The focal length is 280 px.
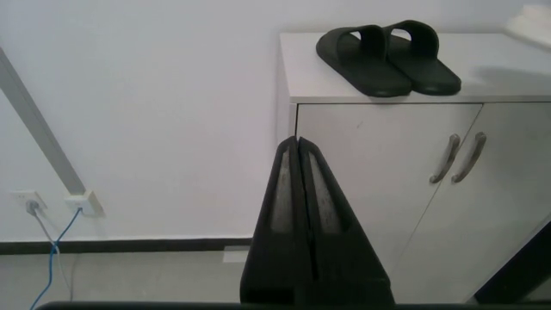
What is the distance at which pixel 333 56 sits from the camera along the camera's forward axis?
35.9cm

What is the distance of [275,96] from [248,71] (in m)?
0.074

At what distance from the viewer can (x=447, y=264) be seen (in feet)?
1.876

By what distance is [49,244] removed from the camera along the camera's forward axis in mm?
856

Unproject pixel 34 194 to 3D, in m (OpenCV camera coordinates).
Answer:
(-0.614, 0.092, 0.727)

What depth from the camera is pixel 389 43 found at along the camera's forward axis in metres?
0.369

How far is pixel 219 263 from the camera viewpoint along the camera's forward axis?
0.876 metres

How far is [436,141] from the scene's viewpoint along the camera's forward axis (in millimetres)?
360

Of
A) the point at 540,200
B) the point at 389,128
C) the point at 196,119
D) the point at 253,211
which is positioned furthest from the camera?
the point at 253,211

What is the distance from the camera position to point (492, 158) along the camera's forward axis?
385mm

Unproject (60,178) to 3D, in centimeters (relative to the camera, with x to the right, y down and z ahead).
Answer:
(-50.7, 4.8, 67.6)

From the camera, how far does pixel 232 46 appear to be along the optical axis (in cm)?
52.1

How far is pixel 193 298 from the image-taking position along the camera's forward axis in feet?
2.539

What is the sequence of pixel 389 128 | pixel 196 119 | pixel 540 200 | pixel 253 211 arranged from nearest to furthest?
pixel 389 128 < pixel 540 200 < pixel 196 119 < pixel 253 211

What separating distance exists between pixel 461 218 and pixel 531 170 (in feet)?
0.403

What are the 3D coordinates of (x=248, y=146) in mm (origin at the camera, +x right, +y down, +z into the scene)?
(-53, -28, 657)

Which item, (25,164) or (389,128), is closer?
(389,128)

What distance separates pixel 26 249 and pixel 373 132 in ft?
3.496

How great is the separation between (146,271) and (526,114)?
0.949 metres

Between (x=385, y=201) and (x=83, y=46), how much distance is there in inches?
23.15

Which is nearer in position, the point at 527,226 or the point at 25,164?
the point at 527,226

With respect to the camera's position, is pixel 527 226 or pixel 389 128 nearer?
pixel 389 128

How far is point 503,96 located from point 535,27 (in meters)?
0.371
